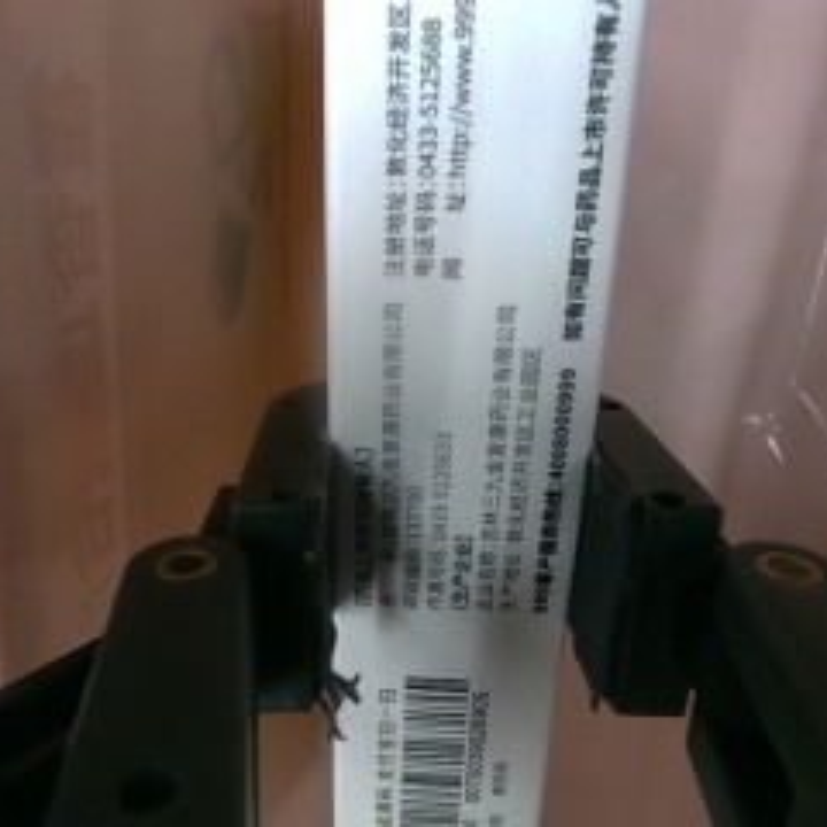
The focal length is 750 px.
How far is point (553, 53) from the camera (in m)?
0.072
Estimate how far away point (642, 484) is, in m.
0.080
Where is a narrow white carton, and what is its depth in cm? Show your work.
Location: (466, 260)
Edge pixels: (329, 413), (594, 413)
Span in the image = 594 - 329 = 265 px
Physical span ≈ 3.0 cm
Distance from the camera = focal length * physical span / span in the image = 750 * 3.0 / 265 = 8.5 cm
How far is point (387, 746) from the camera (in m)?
0.105
